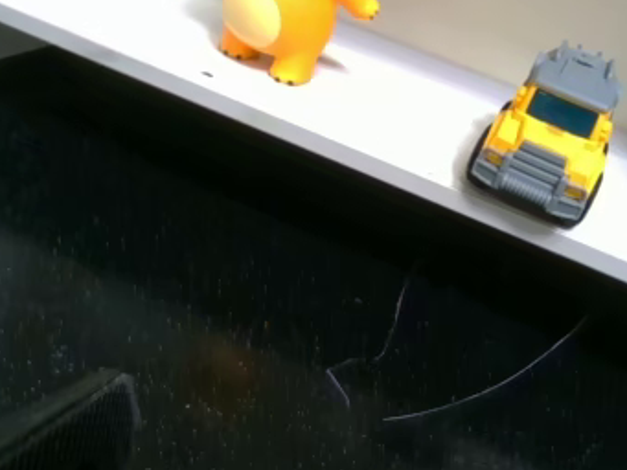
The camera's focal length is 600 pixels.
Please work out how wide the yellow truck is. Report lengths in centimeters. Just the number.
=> 5.3
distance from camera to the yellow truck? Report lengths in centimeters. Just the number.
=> 27.6
